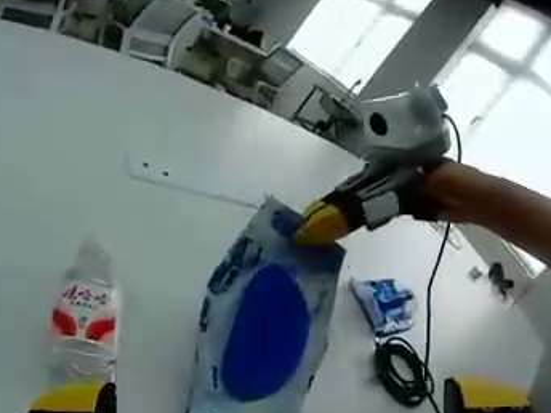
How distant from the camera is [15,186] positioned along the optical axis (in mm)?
285

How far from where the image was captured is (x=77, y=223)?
1.012 feet

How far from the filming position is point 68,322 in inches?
6.90

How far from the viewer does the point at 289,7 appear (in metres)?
4.58

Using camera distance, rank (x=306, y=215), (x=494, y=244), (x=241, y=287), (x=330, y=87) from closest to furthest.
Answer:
1. (x=241, y=287)
2. (x=306, y=215)
3. (x=494, y=244)
4. (x=330, y=87)

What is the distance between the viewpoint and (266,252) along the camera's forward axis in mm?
285

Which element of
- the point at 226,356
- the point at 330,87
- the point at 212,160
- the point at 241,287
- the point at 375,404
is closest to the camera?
the point at 226,356

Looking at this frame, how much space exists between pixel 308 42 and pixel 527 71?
287.1 cm

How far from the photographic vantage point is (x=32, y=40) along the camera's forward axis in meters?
0.58

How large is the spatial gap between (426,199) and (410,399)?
0.27m

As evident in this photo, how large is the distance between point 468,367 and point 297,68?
302.0cm

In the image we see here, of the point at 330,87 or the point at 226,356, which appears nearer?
the point at 226,356

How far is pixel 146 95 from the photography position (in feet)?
2.22

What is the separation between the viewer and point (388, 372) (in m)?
0.38

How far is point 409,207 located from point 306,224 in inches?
4.01

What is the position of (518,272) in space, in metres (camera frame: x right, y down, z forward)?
(1.670, 0.418, 1.846)

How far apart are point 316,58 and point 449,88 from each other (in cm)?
191.6

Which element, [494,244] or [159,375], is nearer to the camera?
[159,375]

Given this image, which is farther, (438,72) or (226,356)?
(438,72)

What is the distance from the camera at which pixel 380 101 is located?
299 millimetres

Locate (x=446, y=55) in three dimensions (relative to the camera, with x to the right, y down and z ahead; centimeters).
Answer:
(152.6, -140.8, 255.9)

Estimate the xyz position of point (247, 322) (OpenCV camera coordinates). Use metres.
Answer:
(-0.022, 0.091, 0.253)

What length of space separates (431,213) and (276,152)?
0.56 meters
